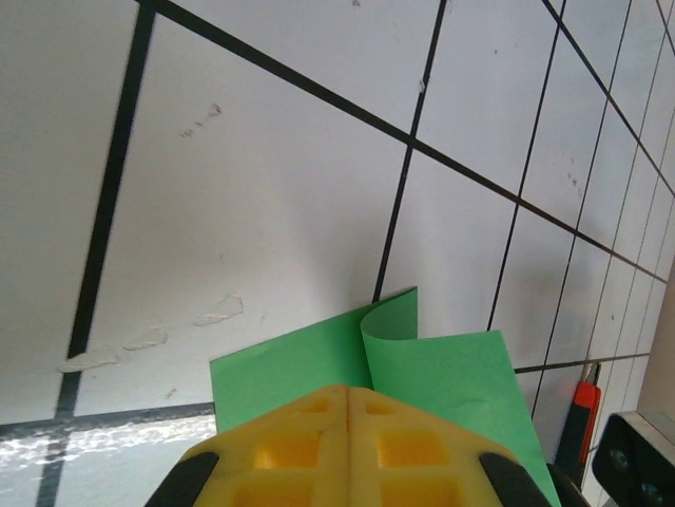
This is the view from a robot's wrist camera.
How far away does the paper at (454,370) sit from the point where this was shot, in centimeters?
Maybe 12.8 cm.

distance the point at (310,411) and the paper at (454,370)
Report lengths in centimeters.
They're about 6.4 cm apart.

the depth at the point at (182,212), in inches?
Approximately 4.2 in.

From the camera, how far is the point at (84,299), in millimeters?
Roughly 95 mm.

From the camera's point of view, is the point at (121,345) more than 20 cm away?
no

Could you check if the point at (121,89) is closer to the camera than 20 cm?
yes

